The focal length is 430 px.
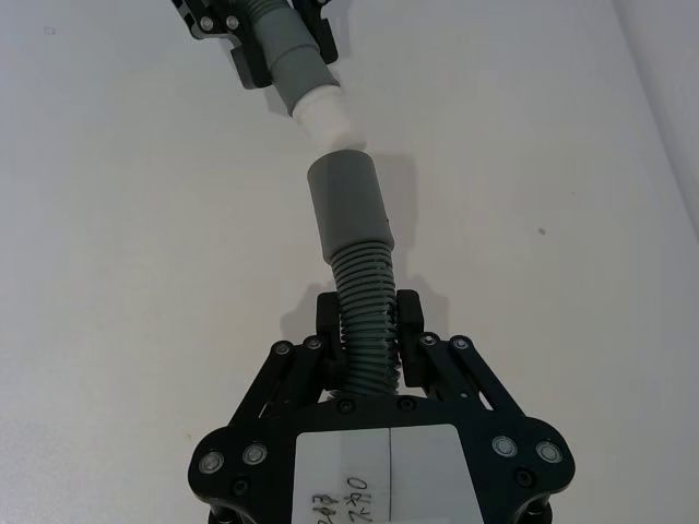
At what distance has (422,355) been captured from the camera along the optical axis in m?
0.150

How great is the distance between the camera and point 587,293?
0.280 metres

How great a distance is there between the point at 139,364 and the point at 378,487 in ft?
0.565

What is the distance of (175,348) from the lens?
0.229m

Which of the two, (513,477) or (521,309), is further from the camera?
(521,309)

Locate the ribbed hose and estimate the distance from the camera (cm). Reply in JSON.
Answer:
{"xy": [363, 317], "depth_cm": 16.1}

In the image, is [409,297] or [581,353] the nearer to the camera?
[409,297]

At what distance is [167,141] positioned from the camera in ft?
0.826

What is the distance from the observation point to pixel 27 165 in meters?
0.233

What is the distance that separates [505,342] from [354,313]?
0.140m

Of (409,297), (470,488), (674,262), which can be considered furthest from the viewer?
(674,262)

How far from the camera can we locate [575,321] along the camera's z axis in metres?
0.274

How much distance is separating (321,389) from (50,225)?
183 millimetres

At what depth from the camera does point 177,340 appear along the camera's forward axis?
0.230 metres

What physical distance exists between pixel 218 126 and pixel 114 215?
81 mm

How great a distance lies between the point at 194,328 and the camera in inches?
9.16

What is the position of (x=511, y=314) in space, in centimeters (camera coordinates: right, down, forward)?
(10.0, 3.3, 26.8)

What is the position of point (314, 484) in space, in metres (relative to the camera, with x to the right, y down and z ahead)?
(-0.009, 0.053, 0.101)
